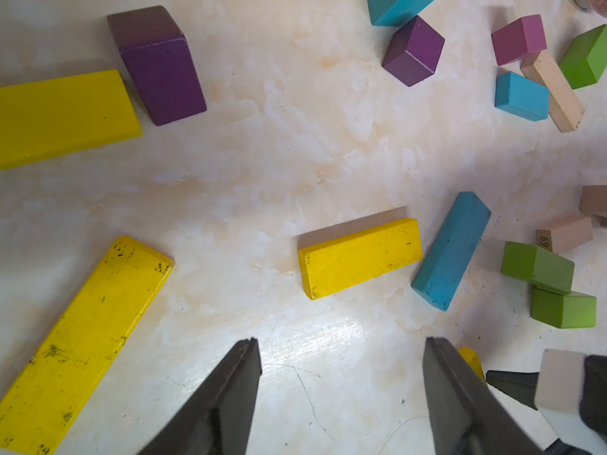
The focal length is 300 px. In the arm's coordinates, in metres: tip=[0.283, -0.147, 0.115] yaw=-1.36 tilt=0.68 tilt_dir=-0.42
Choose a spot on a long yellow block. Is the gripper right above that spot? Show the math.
Long yellow block: pixel (28, 424)
Going straight down, the gripper lands at: (269, 284)
Gap right in the picture ≈ -0.107 m
Gap up in the picture ≈ -0.042 m
Picture right, in the arm's axes = (cos(yaw), sin(yaw)) = (cos(-1.36), sin(-1.36)) = (0.209, -0.978)
Picture up, in the arm's axes = (-sin(yaw), cos(yaw)) = (0.978, 0.209)
Move = gap right · picture right + gap up · picture up = -0.107 · (0.209, -0.978) + (-0.042) · (0.978, 0.209) = (-0.063, 0.096) m
New position = tip + move = (0.283, -0.147) + (-0.063, 0.096) = (0.220, -0.051) m
Length of the move = √((-0.063)² + 0.096²) = 0.115 m
Lined up (within 0.02 m)? 0.115 ≥ 0.02, so no
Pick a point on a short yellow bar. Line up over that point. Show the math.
Short yellow bar: pixel (348, 260)
Going straight down, the gripper lands at: (269, 284)
Gap right in the picture ≈ 0.049 m
Gap up in the picture ≈ 0.013 m
Picture right, in the arm's axes = (cos(yaw), sin(yaw)) = (cos(-1.36), sin(-1.36)) = (0.209, -0.978)
Picture up, in the arm's axes = (-sin(yaw), cos(yaw)) = (0.978, 0.209)
Move = gap right · picture right + gap up · picture up = 0.049 · (0.209, -0.978) + 0.013 · (0.978, 0.209) = (0.023, -0.045) m
New position = tip + move = (0.283, -0.147) + (0.023, -0.045) = (0.306, -0.192) m
Length of the move = √(0.023² + (-0.045)²) = 0.051 m
Already lined up (within 0.02 m)? 0.051 ≥ 0.02, so no
